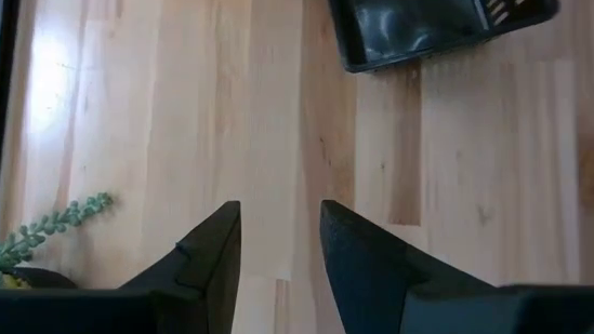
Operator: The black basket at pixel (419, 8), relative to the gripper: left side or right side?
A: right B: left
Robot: A
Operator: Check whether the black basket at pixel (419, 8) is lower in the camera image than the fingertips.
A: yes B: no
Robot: B
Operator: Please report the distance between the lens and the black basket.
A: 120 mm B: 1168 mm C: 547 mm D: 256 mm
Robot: D
